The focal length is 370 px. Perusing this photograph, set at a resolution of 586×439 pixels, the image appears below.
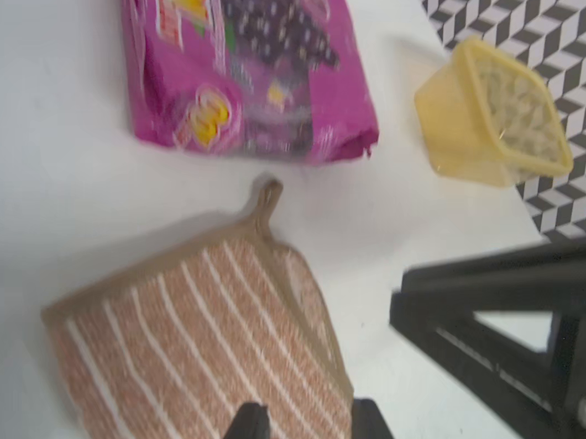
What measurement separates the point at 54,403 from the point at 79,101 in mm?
143

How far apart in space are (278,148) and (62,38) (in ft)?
0.472

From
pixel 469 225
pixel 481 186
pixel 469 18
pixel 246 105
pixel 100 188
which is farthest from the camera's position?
pixel 469 18

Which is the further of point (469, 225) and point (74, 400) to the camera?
point (469, 225)

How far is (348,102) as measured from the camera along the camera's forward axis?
25.1cm

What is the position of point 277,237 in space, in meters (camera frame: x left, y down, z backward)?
(0.011, 0.010, -0.256)

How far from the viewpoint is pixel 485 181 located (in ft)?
1.489

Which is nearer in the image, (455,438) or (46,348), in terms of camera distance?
(46,348)

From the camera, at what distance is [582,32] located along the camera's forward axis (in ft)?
1.535

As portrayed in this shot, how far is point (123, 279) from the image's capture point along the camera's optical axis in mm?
186

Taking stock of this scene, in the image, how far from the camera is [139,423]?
0.175 meters

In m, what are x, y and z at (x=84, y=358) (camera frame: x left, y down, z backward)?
(0.095, 0.059, -0.167)

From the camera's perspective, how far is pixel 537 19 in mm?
493

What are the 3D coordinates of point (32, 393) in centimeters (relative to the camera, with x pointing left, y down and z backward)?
(11.0, 6.8, -15.3)

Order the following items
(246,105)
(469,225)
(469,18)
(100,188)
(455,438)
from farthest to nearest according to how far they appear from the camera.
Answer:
1. (469,18)
2. (469,225)
3. (455,438)
4. (246,105)
5. (100,188)

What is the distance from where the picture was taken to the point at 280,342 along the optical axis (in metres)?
0.231

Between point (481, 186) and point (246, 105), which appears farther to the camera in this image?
point (481, 186)

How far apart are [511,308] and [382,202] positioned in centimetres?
22.2

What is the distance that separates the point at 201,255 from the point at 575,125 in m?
0.522

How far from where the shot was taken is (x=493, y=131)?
334 millimetres

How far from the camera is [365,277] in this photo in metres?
0.298

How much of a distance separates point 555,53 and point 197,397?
568 mm

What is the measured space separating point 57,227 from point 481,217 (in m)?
0.433
